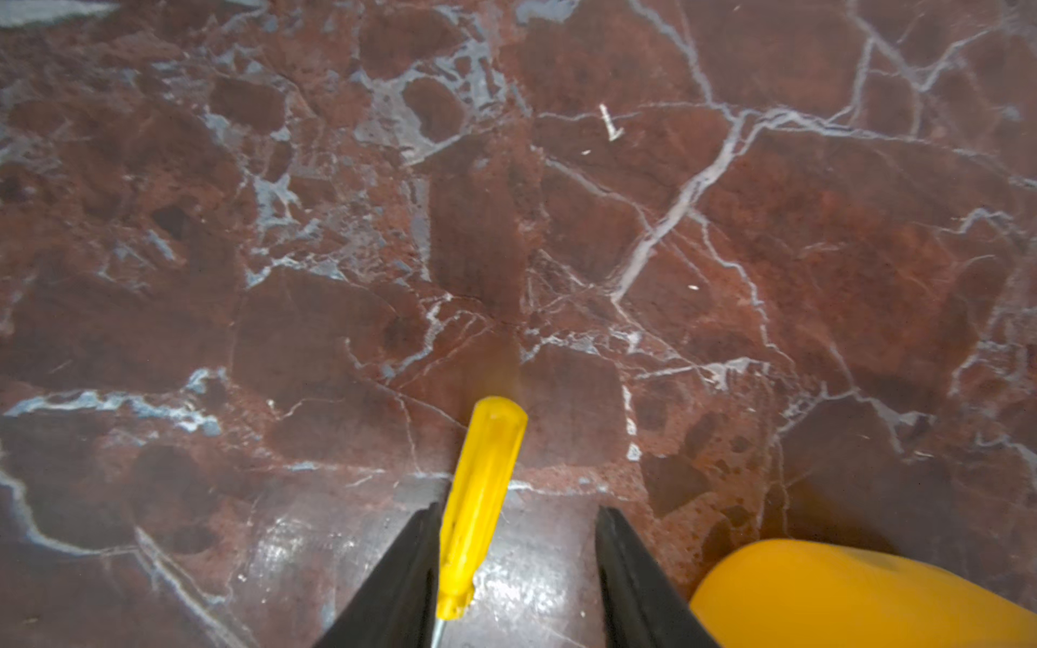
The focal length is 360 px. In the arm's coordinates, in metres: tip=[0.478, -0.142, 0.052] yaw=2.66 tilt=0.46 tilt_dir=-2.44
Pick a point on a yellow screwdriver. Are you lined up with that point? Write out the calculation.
Yellow screwdriver: at (491, 446)
Going straight down, the gripper lands at: (505, 493)
Offset right in the image: about -0.004 m
Offset up in the image: about 0.015 m
Image right, in the arm's axes = (cos(yaw), sin(yaw)) = (cos(2.66), sin(2.66)) = (-0.886, 0.463)
Image up, in the arm's axes = (-sin(yaw), cos(yaw)) = (-0.463, -0.886)
Move = offset right * image right + offset up * image up = -0.004 * (-0.886, 0.463) + 0.015 * (-0.463, -0.886) = (-0.003, -0.015) m
Goal = tip + move = (0.478, -0.142) + (-0.003, -0.015) = (0.475, -0.157) m
Length of the move = sqrt((-0.003)^2 + (-0.015)^2) = 0.015 m
Lined up (within 0.02 m)? 0.015 < 0.02, so yes
